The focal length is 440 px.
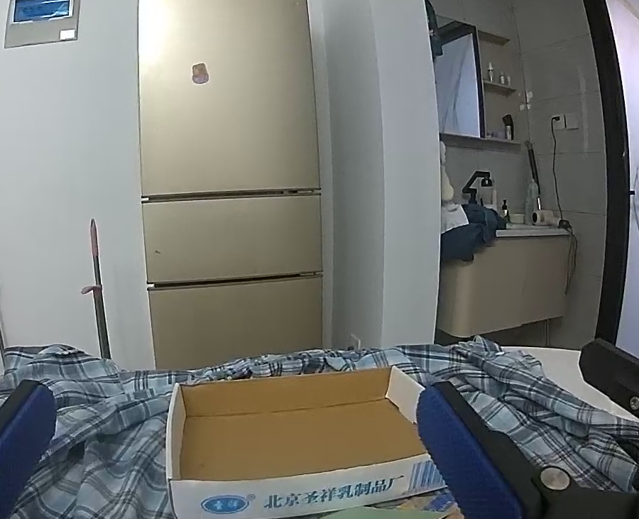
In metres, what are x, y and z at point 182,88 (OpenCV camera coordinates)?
(-0.371, -0.484, 1.115)

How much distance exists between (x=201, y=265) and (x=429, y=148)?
2.924ft

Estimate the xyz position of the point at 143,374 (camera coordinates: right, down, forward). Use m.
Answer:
(-0.215, 0.145, 0.498)

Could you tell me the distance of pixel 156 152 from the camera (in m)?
1.118

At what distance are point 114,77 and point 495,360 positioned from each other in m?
1.635

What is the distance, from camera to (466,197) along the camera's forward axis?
206.2 cm

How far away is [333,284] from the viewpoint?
6.278 ft

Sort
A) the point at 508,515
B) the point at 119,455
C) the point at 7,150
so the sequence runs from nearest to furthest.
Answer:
the point at 508,515 < the point at 119,455 < the point at 7,150

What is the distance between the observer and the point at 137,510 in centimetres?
25.9

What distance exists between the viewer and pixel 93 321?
156.6 cm

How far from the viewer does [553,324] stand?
84.11 inches

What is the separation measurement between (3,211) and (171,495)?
5.393 feet

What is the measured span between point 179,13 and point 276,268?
813 mm

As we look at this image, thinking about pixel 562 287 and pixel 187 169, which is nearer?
pixel 187 169

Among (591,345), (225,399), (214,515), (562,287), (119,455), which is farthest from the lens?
(562,287)

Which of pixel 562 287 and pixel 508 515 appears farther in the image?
pixel 562 287

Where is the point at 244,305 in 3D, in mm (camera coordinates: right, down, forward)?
(-218, 135, 1261)

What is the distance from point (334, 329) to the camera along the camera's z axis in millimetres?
1926

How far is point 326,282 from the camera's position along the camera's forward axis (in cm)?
190.8

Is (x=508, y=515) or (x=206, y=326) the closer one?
(x=508, y=515)

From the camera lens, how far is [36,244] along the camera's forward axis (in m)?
1.450

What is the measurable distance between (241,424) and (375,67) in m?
1.324

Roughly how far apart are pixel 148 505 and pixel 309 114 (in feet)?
3.803
